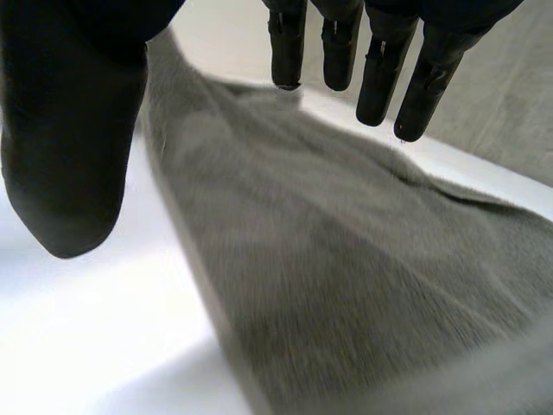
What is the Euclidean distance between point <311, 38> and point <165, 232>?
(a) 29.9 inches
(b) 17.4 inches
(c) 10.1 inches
a
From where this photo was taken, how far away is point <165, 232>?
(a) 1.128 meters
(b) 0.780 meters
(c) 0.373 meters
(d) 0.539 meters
c
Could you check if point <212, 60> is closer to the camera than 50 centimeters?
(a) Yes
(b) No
b
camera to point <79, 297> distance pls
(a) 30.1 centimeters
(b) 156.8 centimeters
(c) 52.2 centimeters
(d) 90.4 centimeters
a
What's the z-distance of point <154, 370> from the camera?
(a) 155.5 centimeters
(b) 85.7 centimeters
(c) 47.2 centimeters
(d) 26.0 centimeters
d
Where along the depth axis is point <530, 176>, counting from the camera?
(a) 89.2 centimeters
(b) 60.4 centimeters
b
